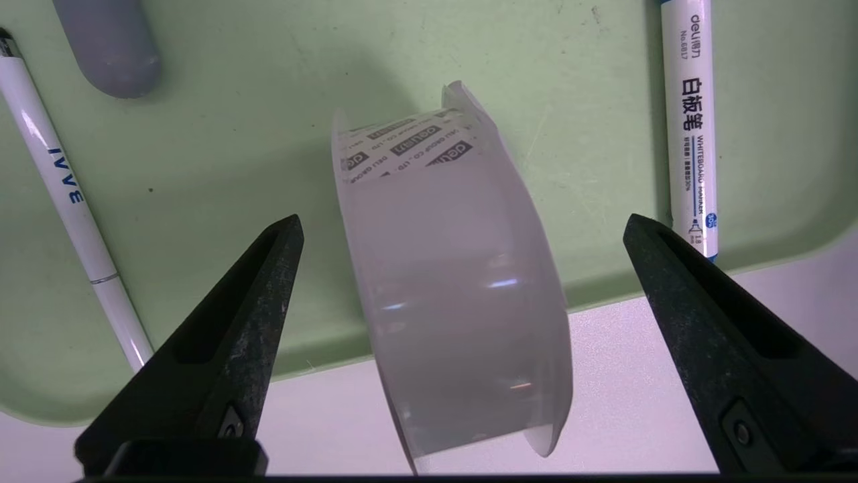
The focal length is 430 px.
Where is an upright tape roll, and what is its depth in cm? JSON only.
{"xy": [456, 295], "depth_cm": 8.3}
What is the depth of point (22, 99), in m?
0.152
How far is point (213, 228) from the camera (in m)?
0.176
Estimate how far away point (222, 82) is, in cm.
16.1
